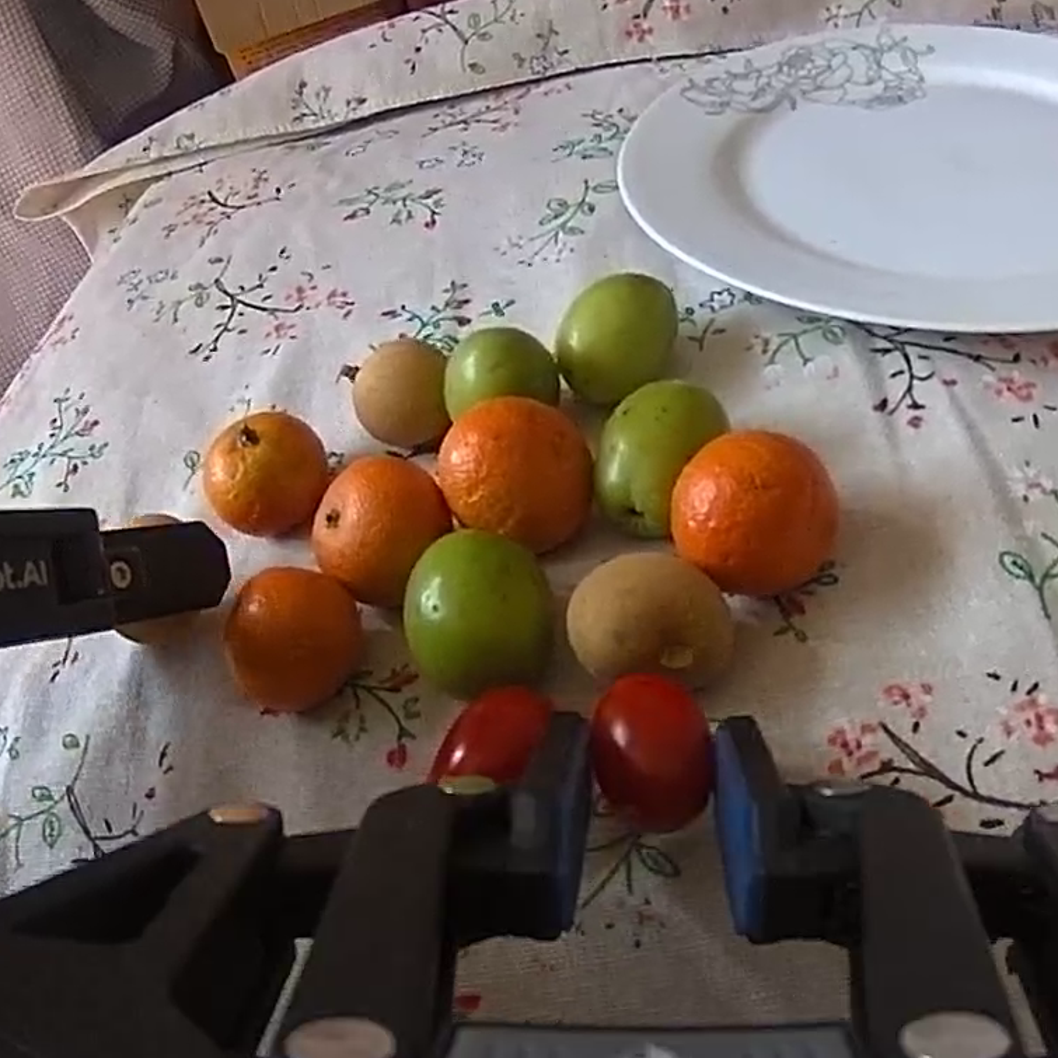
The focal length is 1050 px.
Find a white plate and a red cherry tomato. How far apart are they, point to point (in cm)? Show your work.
White plate: pixel (991, 181), depth ~ 29.5 cm
Red cherry tomato: pixel (648, 730), depth ~ 13.3 cm
Difference in the image plane ~ 16.3 cm
Depth difference = 29.5 - 13.3 = 16.2 cm
Straight-line distance = sqrt(difference in the image plane**2 + depth difference**2) = sqrt(16.3**2 + 16.2**2) = 23.0 cm
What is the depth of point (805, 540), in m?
0.190
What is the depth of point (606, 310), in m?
0.245
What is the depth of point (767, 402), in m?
0.244
